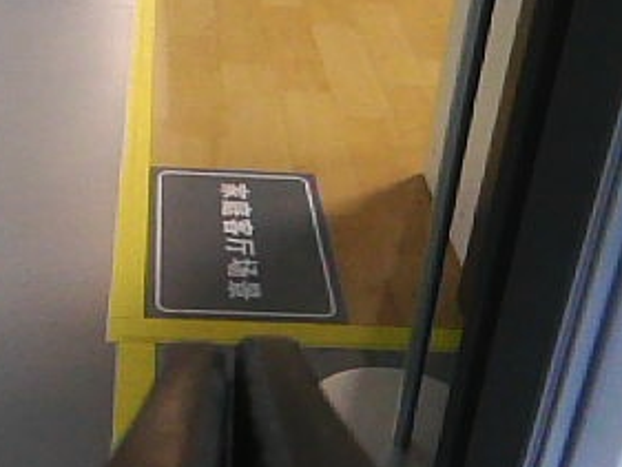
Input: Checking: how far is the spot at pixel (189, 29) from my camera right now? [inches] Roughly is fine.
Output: 103 in.
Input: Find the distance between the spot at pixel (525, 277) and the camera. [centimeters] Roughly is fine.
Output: 60 cm.
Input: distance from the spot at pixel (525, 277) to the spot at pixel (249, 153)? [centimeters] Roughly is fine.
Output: 156 cm.
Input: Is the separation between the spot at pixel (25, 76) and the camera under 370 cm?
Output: Yes.
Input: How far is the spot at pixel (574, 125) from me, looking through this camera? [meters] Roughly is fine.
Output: 0.54 m.
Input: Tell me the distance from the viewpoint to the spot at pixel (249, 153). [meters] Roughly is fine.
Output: 2.13 m.
